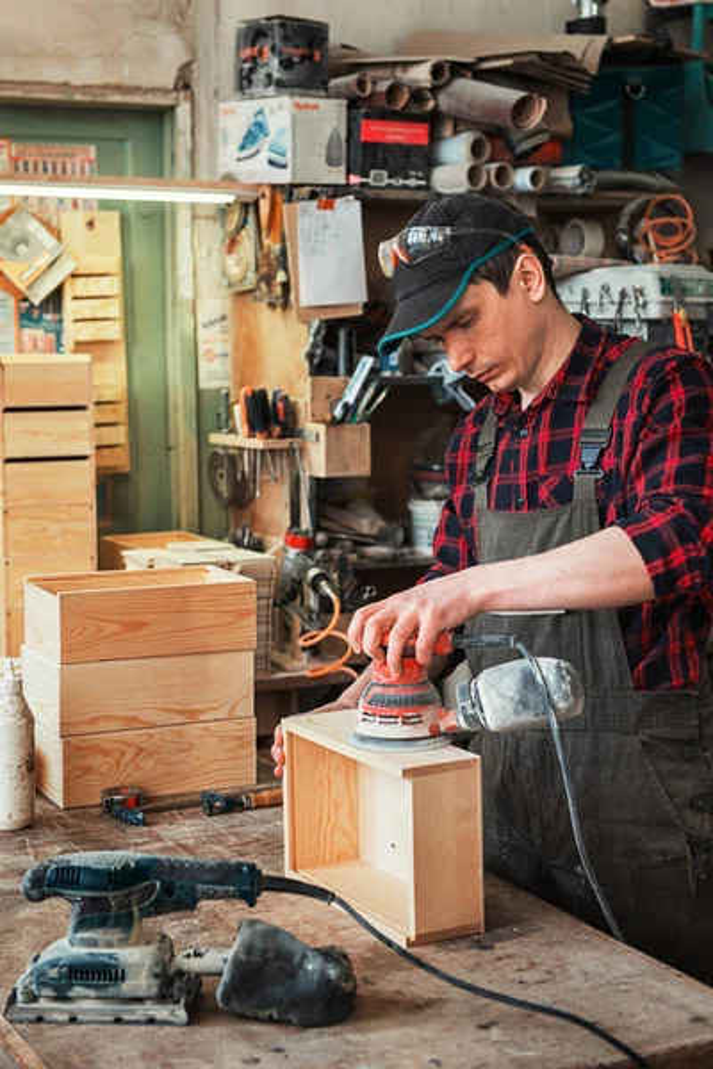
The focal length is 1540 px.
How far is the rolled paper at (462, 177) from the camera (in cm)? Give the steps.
Edge pixels: (430, 181), (487, 175)
Actual size ≈ 18.3 cm
Size in pixels = √((487 − 430)² + (181 − 175)²) = 57 px
Depth = focal length × actual size / size in pixels = 1540 × 18.3 / 57 = 494.4 cm
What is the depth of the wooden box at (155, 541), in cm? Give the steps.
Edge pixels: (98, 544), (204, 538)
Actual size ≈ 35.2 cm
Size in pixels = √((204 − 98)² + (544 − 538)²) = 106 px
Depth = focal length × actual size / size in pixels = 1540 × 35.2 / 106 = 511.4 cm
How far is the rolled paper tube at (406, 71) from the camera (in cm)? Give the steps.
Edge pixels: (348, 64), (451, 67)
Actual size ≈ 32.4 cm
Size in pixels = √((451 − 348)² + (67 − 64)²) = 103 px
Depth = focal length × actual size / size in pixels = 1540 × 32.4 / 103 = 484.4 cm
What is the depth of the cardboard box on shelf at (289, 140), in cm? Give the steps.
Edge pixels: (217, 140), (347, 140)
Actual size ≈ 40.3 cm
Size in pixels = 347 − 217 = 130 px
Depth = focal length × actual size / size in pixels = 1540 × 40.3 / 130 = 477.4 cm
